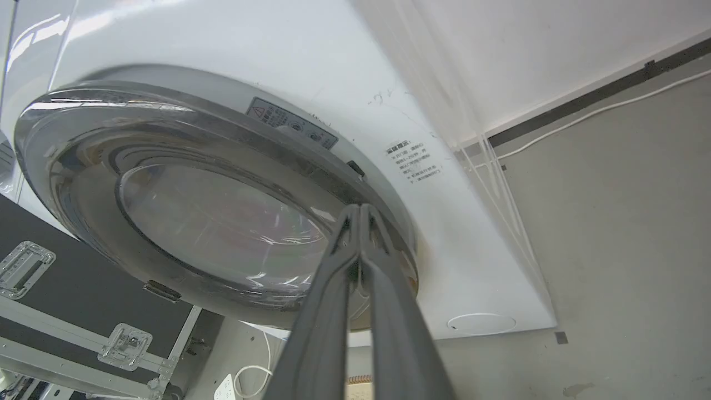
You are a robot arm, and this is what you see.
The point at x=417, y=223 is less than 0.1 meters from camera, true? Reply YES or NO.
NO
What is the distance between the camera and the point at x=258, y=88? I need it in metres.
0.207 meters
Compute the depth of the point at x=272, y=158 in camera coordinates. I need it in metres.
0.188 meters
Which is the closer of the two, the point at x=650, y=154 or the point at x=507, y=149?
the point at x=650, y=154
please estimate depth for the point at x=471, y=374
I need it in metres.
0.517 meters
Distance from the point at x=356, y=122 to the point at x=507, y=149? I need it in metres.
0.746 meters
